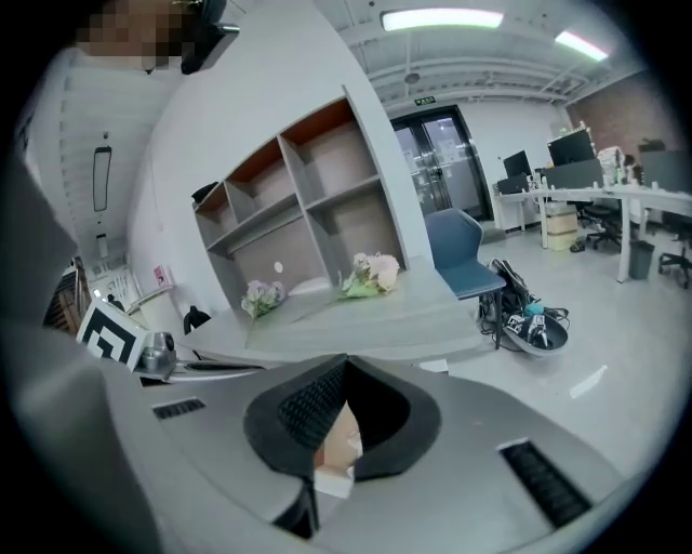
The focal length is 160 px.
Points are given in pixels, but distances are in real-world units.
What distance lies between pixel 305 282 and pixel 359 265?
0.350 m

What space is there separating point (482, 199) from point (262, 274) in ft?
12.609

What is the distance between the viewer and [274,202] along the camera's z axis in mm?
515

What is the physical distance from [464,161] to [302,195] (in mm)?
3608

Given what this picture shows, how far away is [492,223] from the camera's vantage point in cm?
247.5

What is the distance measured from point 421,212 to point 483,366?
91.0cm

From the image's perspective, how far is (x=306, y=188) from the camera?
1.750 feet

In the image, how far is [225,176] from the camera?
0.536m

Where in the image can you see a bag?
(530,326)

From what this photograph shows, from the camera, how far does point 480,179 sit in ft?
7.637

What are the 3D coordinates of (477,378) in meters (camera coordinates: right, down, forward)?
(0.706, 0.554, 0.640)

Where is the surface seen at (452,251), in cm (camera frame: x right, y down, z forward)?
(75.8, -16.5, 102.6)

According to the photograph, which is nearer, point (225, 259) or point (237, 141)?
point (237, 141)

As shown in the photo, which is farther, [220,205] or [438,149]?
[438,149]

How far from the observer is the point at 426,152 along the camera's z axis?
249.2 cm

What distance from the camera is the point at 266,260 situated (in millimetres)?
773

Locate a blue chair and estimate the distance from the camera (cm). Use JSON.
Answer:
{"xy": [460, 250], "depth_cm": 100.4}

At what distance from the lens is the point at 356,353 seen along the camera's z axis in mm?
224

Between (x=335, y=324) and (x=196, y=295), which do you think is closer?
(x=335, y=324)
